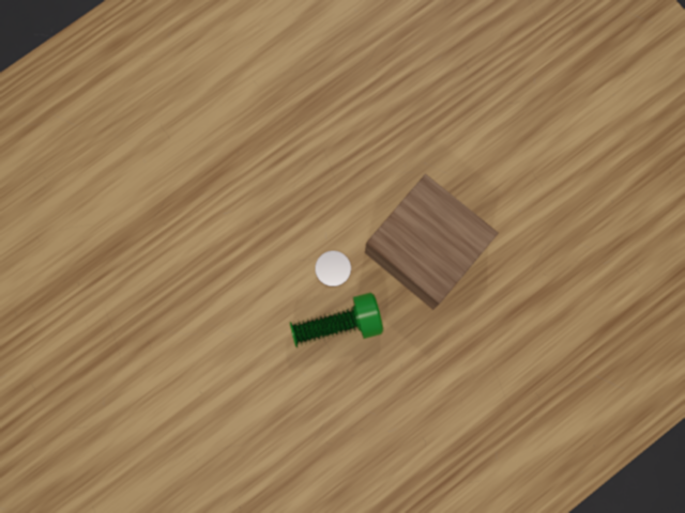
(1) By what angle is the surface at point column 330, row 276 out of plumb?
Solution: 90 deg.
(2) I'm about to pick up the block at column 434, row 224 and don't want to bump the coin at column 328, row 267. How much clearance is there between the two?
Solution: 1 cm.
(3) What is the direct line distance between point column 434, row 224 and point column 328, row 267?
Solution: 7 cm.
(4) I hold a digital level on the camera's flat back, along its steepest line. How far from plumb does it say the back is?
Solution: 80 deg.
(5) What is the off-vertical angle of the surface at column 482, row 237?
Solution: 90 deg.
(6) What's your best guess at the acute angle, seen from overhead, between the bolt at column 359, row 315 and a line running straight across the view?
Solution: 15 deg.
